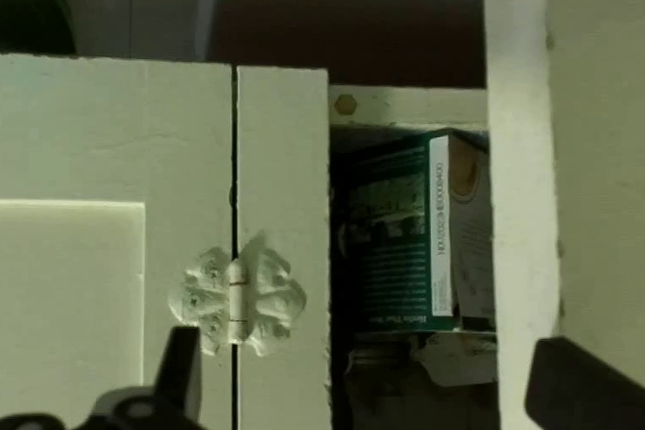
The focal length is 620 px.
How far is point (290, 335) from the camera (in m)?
0.29
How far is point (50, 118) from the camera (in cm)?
29.3
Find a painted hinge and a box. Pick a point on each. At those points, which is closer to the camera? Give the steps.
Painted hinge: pixel (238, 296), depth ≈ 29.0 cm
Box: pixel (414, 181), depth ≈ 34.1 cm
Depths: 29.0 < 34.1
Answer: painted hinge
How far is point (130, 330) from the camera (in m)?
0.29
